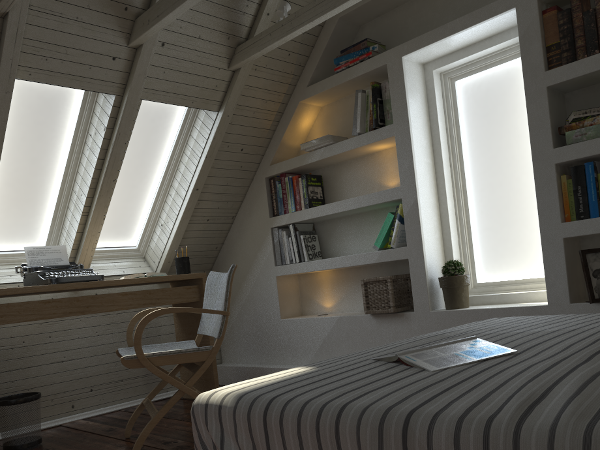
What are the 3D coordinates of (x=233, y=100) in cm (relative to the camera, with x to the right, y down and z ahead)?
(-38, -70, 334)

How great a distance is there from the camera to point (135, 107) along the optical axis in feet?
9.79

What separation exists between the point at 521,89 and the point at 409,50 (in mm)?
596

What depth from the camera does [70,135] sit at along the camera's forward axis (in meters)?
3.20

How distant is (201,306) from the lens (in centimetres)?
354

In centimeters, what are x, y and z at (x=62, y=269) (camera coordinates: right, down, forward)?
(-128, 24, 307)

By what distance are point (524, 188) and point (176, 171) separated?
2054 mm

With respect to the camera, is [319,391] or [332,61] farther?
[332,61]

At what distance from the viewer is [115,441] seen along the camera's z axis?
2.70 metres

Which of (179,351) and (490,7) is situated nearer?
(179,351)

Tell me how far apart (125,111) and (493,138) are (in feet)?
6.27

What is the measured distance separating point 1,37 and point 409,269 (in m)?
2.15

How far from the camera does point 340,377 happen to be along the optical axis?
1.20m

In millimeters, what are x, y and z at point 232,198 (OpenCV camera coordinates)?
(-456, -175, 3906)

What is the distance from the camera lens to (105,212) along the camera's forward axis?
10.9 ft

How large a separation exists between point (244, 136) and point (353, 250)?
38.4 inches

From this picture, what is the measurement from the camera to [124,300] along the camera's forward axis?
125 inches

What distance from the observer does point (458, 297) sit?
9.46ft

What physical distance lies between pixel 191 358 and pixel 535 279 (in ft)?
5.71

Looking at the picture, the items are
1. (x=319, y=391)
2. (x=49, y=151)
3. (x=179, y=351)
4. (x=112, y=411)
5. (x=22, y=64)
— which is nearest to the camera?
(x=319, y=391)

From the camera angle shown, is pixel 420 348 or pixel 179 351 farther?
pixel 179 351

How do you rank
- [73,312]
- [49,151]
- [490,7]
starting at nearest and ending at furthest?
[490,7], [73,312], [49,151]

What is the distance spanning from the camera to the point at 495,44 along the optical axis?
2948 mm
